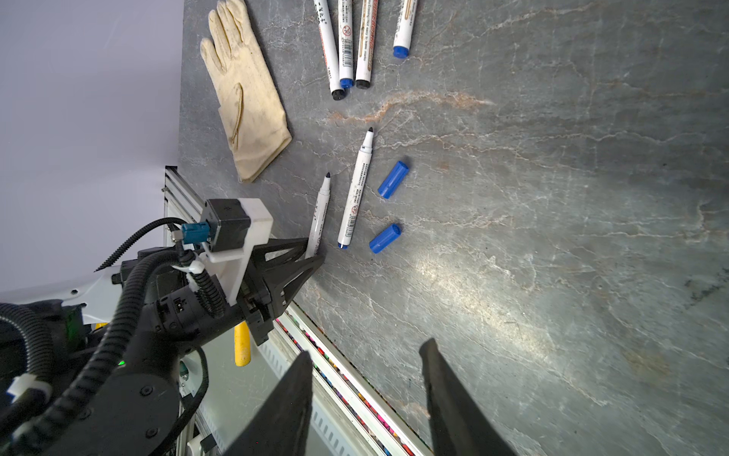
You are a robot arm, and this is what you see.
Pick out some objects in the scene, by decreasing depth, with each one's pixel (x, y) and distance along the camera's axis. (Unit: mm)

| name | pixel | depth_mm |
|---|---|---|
| beige work glove | [252, 113] | 368 |
| blue marker cap | [393, 231] | 243 |
| blue marker cap | [400, 170] | 232 |

